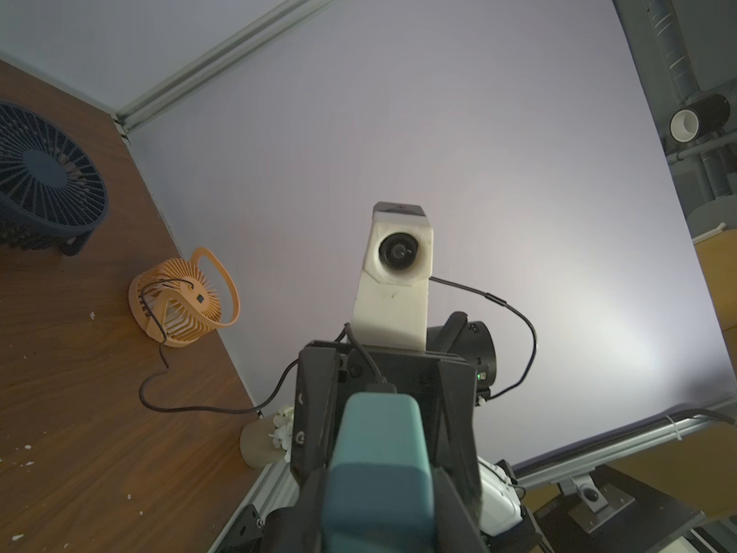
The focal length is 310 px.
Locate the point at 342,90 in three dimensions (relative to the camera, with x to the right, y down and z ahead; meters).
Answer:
(-0.051, -0.340, 0.633)

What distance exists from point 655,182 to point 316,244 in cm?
65.4

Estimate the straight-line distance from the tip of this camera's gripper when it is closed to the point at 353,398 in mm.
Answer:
24

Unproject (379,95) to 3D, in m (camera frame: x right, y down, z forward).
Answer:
(0.023, -0.327, 0.625)

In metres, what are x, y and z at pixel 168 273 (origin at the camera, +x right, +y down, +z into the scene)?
(-0.303, -0.003, 0.478)

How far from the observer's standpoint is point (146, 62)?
59.1 centimetres

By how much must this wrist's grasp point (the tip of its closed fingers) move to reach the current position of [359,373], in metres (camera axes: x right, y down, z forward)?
(-0.007, -0.002, 0.091)

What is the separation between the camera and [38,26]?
1.546 ft

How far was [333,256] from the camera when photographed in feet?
2.121

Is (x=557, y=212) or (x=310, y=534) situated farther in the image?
(x=557, y=212)

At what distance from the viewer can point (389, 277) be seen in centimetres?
19.4

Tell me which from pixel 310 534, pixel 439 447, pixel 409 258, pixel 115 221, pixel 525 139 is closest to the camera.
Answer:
pixel 310 534

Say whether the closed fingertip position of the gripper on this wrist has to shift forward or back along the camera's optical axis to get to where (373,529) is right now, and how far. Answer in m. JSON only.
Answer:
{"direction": "back", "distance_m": 0.022}

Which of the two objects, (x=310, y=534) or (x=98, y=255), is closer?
(x=310, y=534)

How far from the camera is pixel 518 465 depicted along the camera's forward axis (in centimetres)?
61.4

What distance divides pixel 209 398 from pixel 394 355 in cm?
49.4

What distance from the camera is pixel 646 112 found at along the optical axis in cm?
57.7

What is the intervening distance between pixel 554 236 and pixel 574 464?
0.427 metres

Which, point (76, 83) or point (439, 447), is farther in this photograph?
point (76, 83)

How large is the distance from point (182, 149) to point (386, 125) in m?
0.429

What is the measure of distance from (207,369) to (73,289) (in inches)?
9.15

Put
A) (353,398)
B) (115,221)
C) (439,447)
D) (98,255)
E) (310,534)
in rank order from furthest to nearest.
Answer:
(115,221) > (98,255) > (439,447) > (353,398) > (310,534)

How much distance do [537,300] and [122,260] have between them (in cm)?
73.9

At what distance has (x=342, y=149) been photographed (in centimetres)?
63.7

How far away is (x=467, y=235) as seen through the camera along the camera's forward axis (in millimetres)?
613

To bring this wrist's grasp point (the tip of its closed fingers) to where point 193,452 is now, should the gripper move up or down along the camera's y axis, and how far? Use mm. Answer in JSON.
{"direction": "down", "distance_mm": 192}

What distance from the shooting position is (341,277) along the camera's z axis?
0.646 metres
